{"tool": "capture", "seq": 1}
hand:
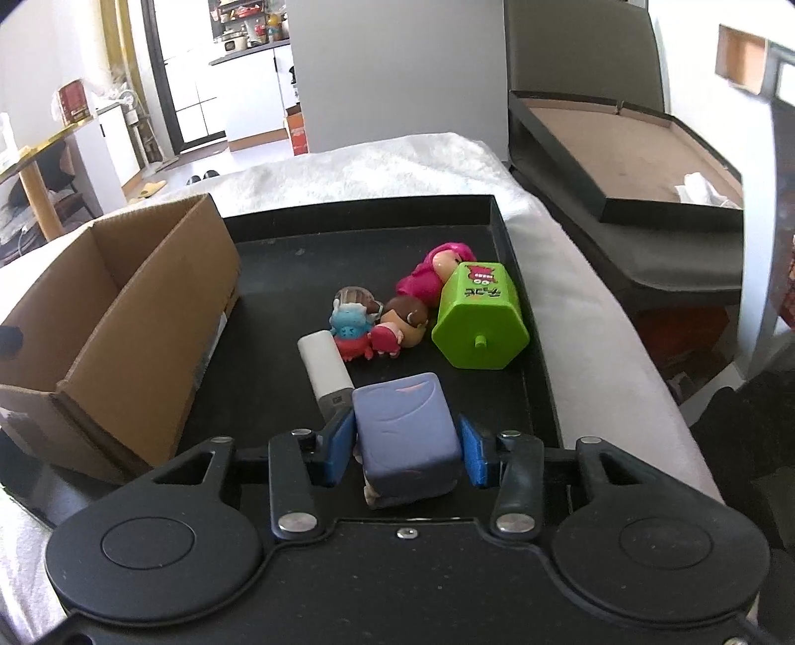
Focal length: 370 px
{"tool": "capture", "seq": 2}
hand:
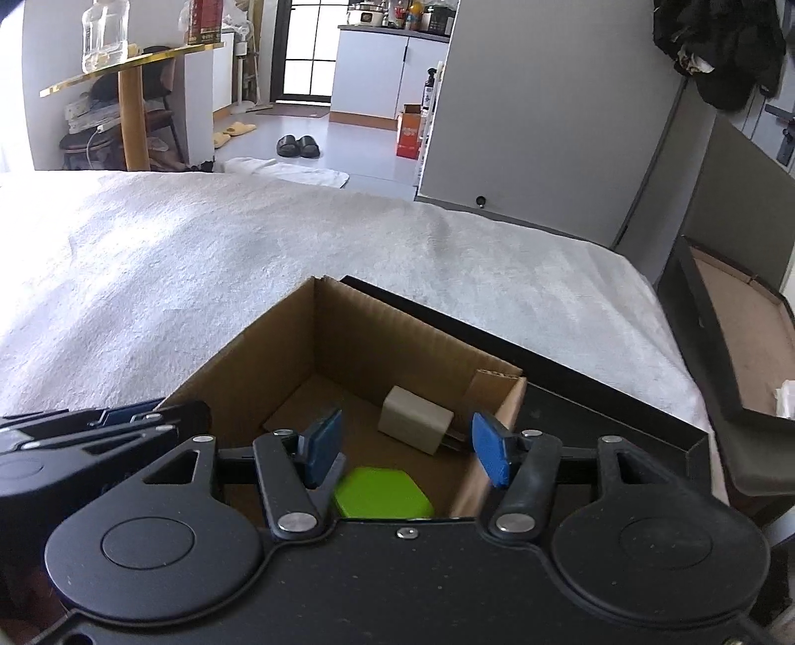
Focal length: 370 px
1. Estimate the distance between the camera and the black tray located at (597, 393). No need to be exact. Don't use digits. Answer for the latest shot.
thirty centimetres
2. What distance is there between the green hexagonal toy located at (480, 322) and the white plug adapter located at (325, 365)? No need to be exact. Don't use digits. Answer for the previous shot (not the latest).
eight centimetres
